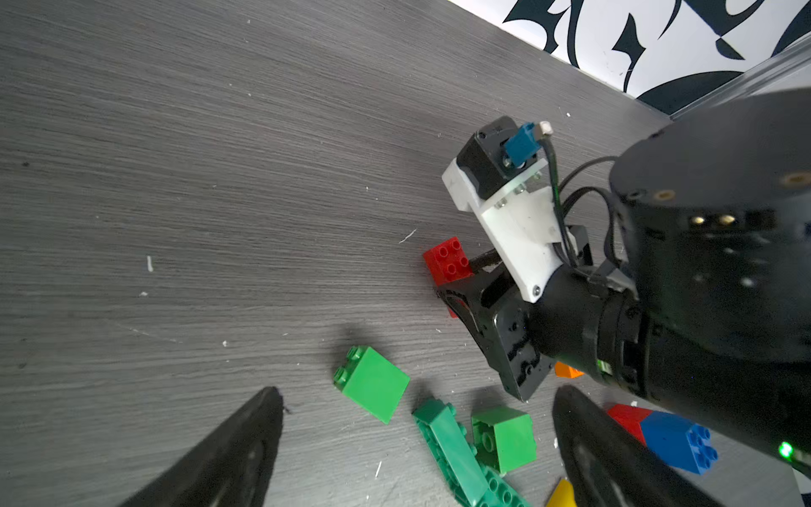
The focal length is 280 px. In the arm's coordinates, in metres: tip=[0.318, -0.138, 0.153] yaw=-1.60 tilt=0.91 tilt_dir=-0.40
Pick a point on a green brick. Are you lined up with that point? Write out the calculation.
Green brick: at (372, 383)
Spot straight below the gripper: (339, 381)
Gap right in the image ≈ 0.020 m
Gap up in the image ≈ -0.001 m
Image right, in the arm's axes = (cos(yaw), sin(yaw)) = (cos(-1.60), sin(-1.60)) = (-0.029, -1.000)
Image up, in the arm's axes = (-sin(yaw), cos(yaw)) = (1.000, -0.029)
Move = gap right * image right + gap up * image up = 0.020 * (-0.029, -1.000) + (-0.001) * (1.000, -0.029) = (-0.002, -0.020) m
Goal = tip + move = (0.318, -0.138) + (-0.002, -0.020) = (0.316, -0.158) m
Distance to move = sqrt((-0.002)^2 + (-0.020)^2) = 0.02010 m
Lined up (within 0.02 m)? 0.02010 >= 0.02, so no
